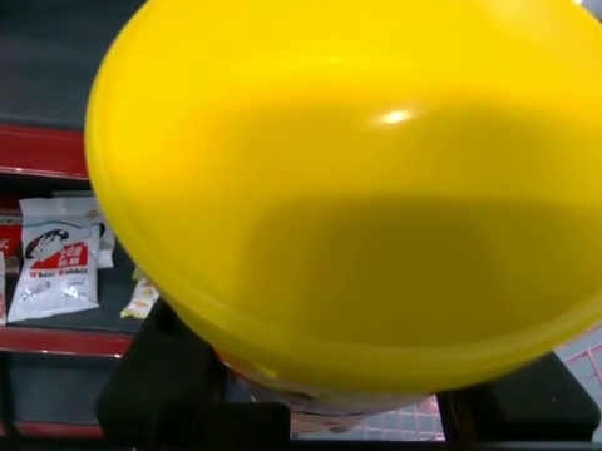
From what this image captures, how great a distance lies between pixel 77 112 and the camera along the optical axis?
34.7 cm

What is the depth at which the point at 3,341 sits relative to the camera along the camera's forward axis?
2.121ft

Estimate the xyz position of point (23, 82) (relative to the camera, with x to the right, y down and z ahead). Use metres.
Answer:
(-0.256, -0.132, 0.368)

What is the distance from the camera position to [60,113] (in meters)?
0.343

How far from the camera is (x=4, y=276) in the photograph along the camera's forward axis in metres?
0.656

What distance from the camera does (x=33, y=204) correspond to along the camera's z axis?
709mm

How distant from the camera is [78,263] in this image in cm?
67.4

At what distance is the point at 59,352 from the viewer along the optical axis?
0.661m

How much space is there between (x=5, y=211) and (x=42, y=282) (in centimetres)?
18.9

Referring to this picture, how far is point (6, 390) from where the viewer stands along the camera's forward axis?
3.037 feet

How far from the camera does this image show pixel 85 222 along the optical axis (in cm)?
71.4

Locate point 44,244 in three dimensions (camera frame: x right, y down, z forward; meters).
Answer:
(-0.436, 0.033, 0.680)

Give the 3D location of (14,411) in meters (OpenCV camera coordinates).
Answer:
(-0.647, 0.420, 0.901)

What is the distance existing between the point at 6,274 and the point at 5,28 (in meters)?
0.417

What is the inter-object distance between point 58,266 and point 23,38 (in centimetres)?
38.1
